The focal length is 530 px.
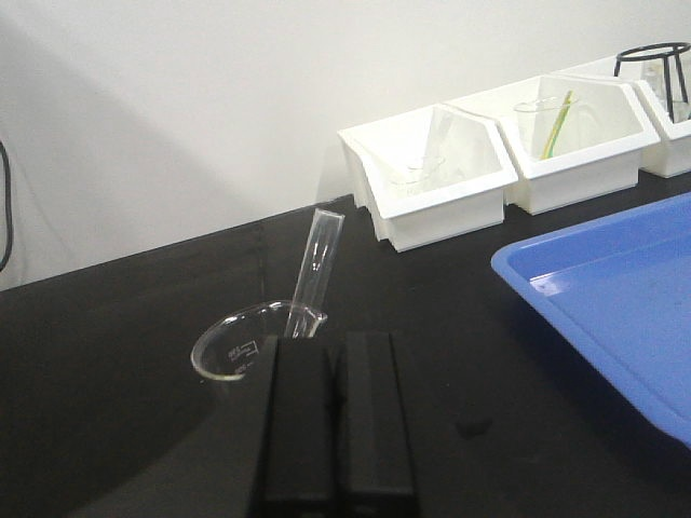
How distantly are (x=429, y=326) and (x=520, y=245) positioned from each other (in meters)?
0.11

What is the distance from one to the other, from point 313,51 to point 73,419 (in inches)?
22.00

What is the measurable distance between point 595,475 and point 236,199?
63.5 centimetres

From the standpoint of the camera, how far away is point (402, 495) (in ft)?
0.22

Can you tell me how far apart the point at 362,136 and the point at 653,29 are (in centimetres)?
49.2

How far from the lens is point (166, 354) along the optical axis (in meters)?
0.51

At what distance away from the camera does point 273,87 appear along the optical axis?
77.5 centimetres

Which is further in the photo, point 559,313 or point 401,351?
point 559,313

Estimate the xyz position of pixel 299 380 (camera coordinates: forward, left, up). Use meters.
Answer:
(0.097, 0.006, -0.027)

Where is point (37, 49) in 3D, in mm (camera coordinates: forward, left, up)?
(720, 402, 246)

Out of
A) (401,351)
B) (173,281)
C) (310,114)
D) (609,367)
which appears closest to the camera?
(401,351)

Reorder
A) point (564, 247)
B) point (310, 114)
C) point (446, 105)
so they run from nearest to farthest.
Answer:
point (564, 247) → point (446, 105) → point (310, 114)

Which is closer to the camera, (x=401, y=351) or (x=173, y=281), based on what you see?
(x=401, y=351)

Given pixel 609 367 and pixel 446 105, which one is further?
pixel 446 105

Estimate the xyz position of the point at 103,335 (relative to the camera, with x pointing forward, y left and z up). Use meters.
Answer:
(0.579, 0.253, -0.113)

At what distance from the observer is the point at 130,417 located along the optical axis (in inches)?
17.07

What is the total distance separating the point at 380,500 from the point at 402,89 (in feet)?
2.56

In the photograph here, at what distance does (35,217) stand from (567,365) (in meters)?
0.74

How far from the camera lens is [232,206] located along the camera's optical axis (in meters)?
0.82

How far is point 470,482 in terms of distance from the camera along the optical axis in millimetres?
70

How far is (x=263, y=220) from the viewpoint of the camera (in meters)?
0.80

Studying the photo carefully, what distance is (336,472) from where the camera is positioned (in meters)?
0.08

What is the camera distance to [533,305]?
38.6cm
